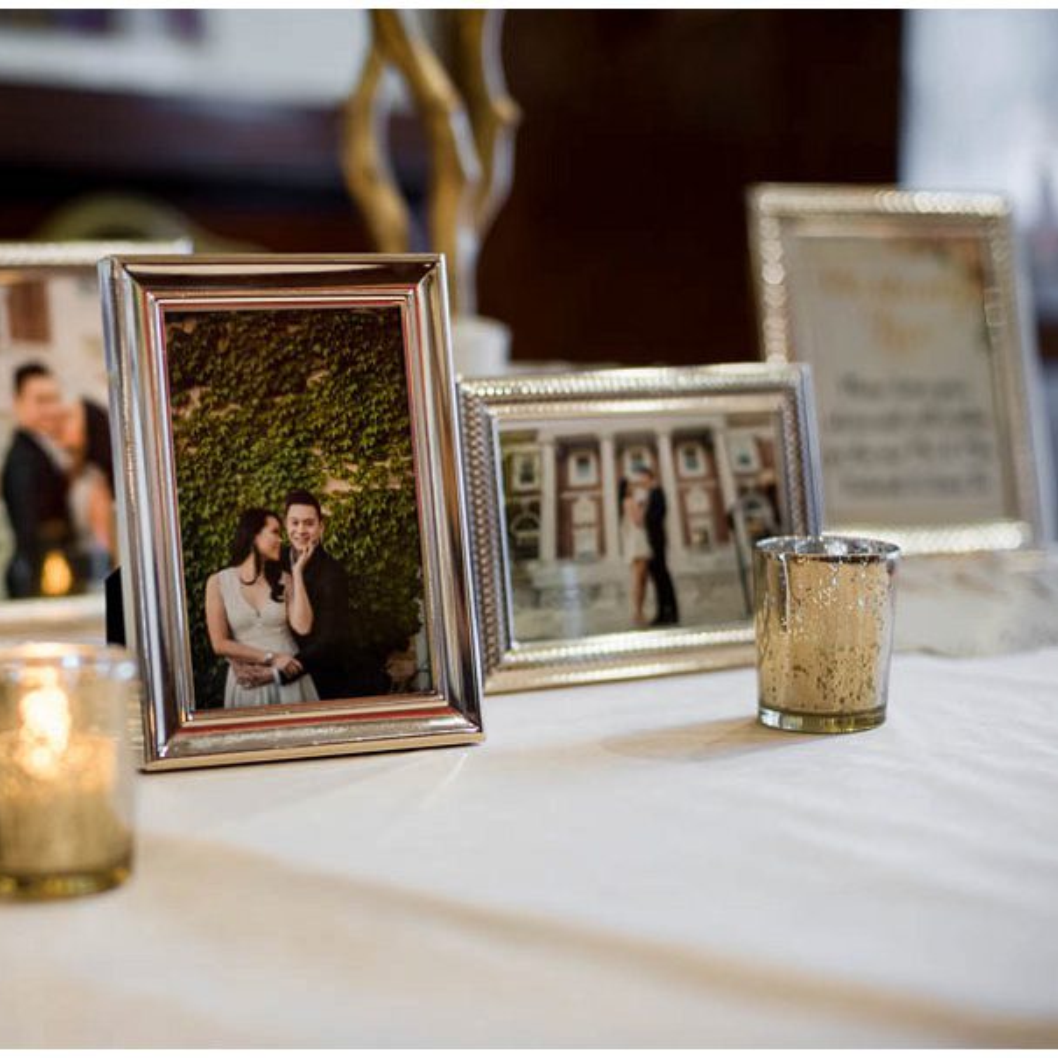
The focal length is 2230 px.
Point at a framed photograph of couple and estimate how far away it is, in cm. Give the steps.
Position in the image: (291, 507)
Opposite edges: (260, 258), (319, 755)
Size in pixels = √((319 − 260)² + (755 − 258)²) = 500 px
Actual size ≈ 18.6 cm
Distance from the camera = focal length × actual size / size in pixels = 2230 × 18.6 / 500 = 83.0 cm
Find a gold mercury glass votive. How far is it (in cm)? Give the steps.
Position in the image: (48, 768)
Opposite edges: (46, 643), (49, 895)
Size in pixels = √((49 − 46)² + (895 − 643)²) = 252 px
Actual size ≈ 7.8 cm
Distance from the camera = focal length × actual size / size in pixels = 2230 × 7.8 / 252 = 69.0 cm
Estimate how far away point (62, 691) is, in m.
0.68
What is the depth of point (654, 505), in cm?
94.9
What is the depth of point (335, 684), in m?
0.82
